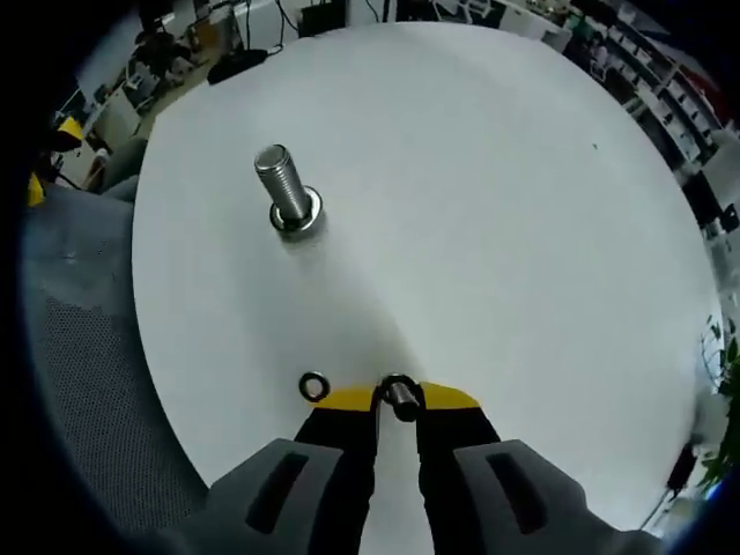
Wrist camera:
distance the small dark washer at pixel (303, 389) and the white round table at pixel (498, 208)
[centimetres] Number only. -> 19.0
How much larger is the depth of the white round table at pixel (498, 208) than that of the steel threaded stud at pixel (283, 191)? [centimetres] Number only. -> 5.9
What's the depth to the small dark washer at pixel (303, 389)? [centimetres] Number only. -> 13.2
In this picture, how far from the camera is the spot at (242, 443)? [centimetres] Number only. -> 11.6
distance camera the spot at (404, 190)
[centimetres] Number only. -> 17.4
